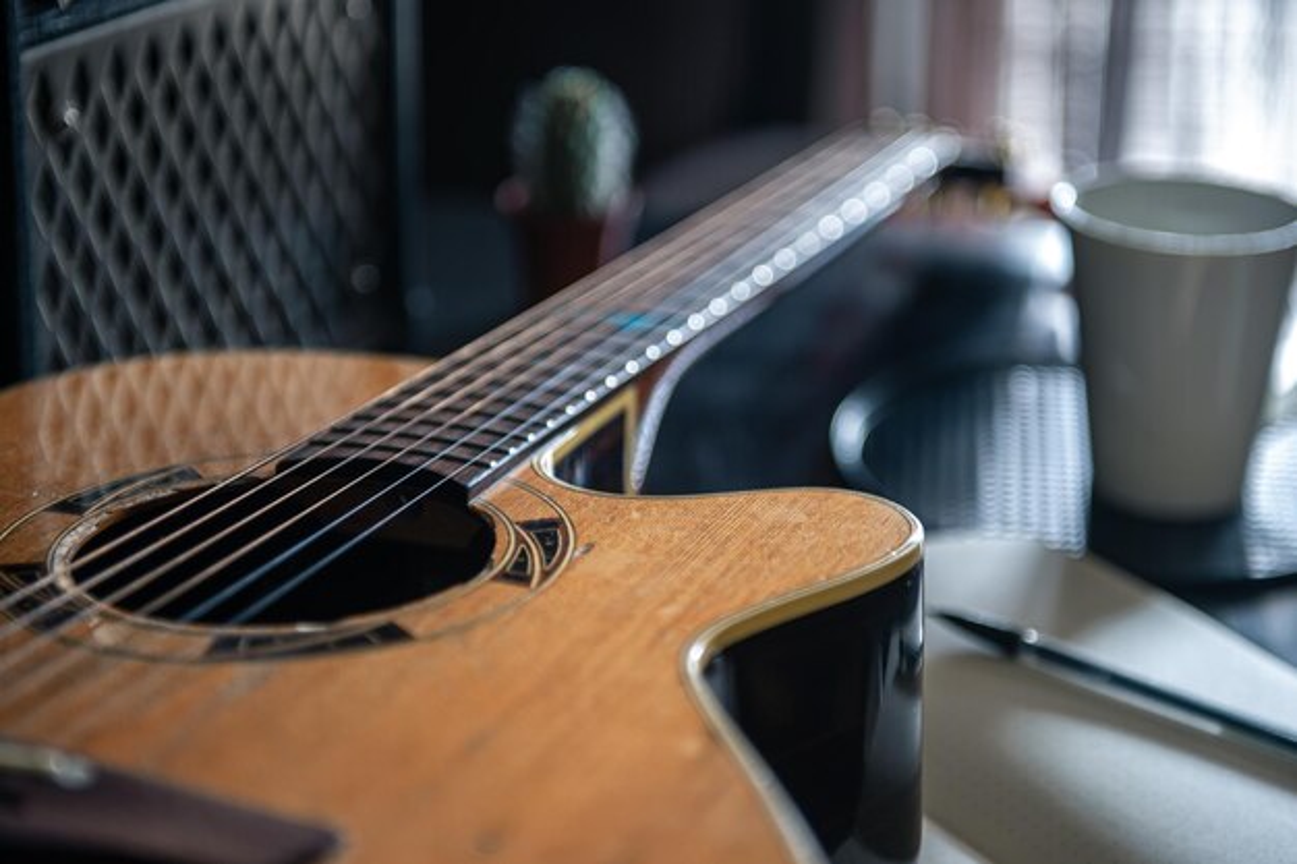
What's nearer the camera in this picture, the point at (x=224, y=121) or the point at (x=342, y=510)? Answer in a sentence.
Depth-wise, of the point at (x=224, y=121) and the point at (x=342, y=510), the nearer is the point at (x=342, y=510).
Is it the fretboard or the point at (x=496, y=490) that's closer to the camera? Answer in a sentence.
Of the fretboard and the point at (x=496, y=490), the one in front from the camera's view is the point at (x=496, y=490).
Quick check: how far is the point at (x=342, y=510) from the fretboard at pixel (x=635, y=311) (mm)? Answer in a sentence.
The distance from the point at (x=342, y=510) to the fretboard at pixel (x=635, y=311) is 172 mm.
